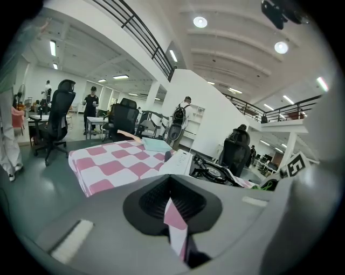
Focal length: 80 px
What depth would a depth sensor at the camera report for the surface at (213, 116)? No need to be exact.

3.0 metres

How far does the camera sit from the surface at (192, 84)? No need to be exact.

3.2 metres

Is the camera more than 2 metres away from the surface at (133, 110)?

no

